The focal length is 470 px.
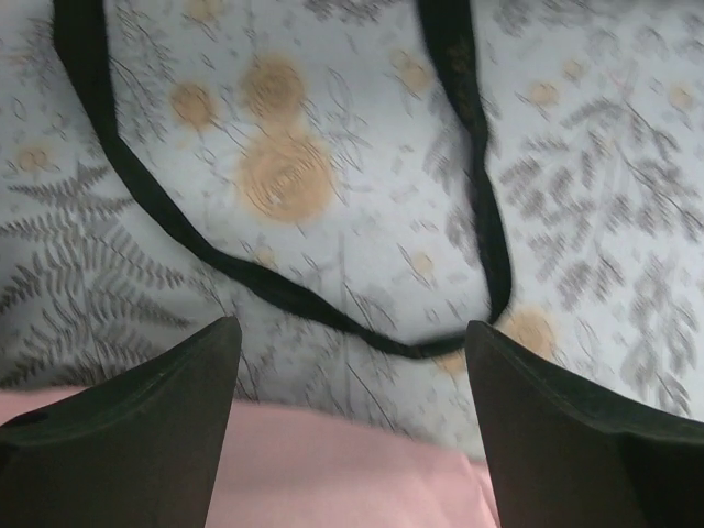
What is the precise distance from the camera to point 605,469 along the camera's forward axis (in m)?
0.07

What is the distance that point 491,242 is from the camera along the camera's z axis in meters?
0.23

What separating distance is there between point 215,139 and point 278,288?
7.8 cm

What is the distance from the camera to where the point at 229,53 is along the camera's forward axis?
8.90 inches

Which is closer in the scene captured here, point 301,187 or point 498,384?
point 498,384

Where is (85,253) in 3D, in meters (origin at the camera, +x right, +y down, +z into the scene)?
(-0.129, -0.005, 0.230)

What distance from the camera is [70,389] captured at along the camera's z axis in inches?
9.13

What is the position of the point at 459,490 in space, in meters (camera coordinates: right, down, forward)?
(0.047, 0.100, 0.206)

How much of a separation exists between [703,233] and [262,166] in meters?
0.22

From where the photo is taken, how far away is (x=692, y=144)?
0.23 metres

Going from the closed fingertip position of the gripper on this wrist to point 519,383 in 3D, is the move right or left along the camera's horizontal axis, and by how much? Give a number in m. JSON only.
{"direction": "right", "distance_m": 0.035}

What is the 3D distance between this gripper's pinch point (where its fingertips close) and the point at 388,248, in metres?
0.09

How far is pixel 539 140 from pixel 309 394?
16.7 centimetres

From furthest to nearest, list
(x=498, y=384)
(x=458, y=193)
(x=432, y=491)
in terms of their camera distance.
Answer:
(x=458, y=193)
(x=432, y=491)
(x=498, y=384)

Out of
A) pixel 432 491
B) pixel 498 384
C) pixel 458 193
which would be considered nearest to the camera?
pixel 498 384

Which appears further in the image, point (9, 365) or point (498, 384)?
point (9, 365)

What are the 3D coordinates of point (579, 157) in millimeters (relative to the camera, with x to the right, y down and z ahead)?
(111, -52, 227)

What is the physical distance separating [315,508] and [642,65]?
0.26 meters

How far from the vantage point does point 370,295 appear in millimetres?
231

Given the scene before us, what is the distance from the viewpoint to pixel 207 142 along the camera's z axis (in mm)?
228

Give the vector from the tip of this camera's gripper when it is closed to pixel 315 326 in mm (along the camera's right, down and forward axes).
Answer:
(-19, 10, 82)

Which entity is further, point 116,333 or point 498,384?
point 116,333

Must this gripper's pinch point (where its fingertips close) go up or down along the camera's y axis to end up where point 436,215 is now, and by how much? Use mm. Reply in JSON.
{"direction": "up", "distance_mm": 44}

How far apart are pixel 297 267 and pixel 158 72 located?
114 millimetres

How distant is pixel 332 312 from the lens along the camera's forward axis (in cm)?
23.1

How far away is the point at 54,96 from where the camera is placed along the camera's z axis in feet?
0.75

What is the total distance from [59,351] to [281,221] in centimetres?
12.6
